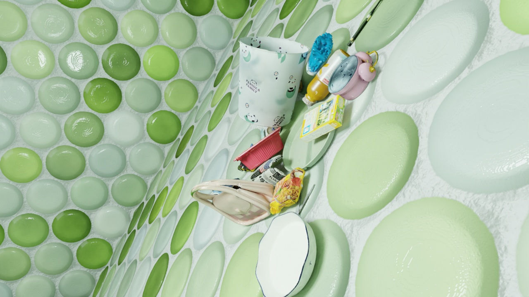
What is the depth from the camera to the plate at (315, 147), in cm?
110.6
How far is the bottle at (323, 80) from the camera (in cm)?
113.8
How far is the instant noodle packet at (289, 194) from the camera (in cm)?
104.5
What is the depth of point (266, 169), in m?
1.13
